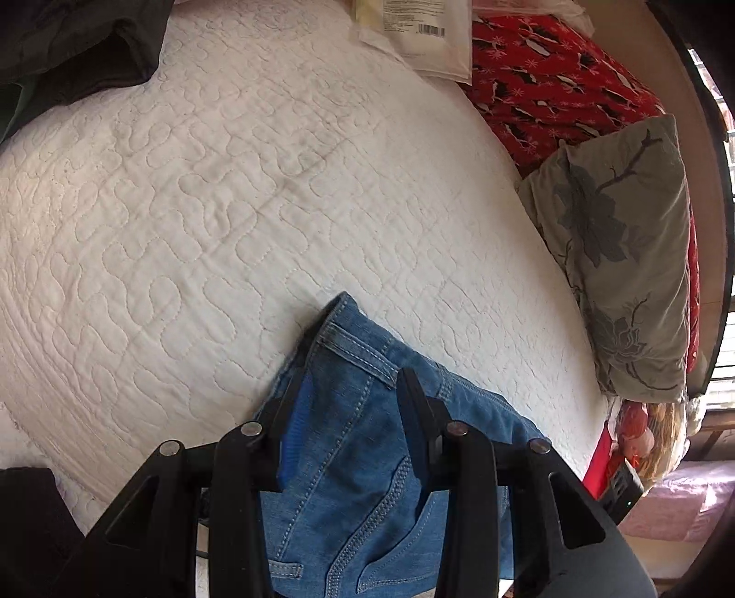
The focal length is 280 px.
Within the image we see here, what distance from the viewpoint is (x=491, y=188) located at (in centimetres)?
28.1

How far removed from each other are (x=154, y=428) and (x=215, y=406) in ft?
0.142

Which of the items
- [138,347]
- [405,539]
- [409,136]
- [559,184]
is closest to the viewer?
[138,347]

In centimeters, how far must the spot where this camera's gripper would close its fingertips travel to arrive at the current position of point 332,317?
3.8

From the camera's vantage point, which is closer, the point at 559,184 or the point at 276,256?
the point at 276,256

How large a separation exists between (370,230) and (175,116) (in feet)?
0.551

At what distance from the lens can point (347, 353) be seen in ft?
0.486

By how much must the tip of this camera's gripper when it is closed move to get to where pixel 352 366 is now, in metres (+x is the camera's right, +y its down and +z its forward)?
(-0.002, -0.001, 0.018)

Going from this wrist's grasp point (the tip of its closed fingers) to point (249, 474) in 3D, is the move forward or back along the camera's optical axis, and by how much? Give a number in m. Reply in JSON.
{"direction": "back", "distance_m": 0.074}

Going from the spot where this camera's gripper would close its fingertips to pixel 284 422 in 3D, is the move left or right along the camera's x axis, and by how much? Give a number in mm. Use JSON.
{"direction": "left", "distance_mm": 22}

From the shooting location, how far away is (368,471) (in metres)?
0.143

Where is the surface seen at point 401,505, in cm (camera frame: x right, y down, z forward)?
(2.9, 13.2, 14.9)

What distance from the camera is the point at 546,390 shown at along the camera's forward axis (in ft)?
1.002

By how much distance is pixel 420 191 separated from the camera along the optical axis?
0.223 meters

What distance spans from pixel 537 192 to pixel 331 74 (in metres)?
0.304

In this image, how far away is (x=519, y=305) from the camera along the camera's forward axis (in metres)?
0.279

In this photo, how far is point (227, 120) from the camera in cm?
15.3

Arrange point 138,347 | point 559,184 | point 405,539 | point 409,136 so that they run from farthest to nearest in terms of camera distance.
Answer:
point 559,184
point 409,136
point 405,539
point 138,347

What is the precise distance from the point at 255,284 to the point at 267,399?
0.066 m

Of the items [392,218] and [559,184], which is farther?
[559,184]

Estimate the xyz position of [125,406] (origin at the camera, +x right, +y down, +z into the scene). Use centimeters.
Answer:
(-13.3, 6.0, 11.4)

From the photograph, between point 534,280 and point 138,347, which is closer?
point 138,347

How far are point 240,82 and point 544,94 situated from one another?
39.4cm

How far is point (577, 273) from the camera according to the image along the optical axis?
14.55 inches

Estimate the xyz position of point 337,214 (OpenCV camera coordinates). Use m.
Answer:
(-0.013, -0.059, 0.183)

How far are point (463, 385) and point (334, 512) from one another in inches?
5.05

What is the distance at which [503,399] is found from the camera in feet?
0.804
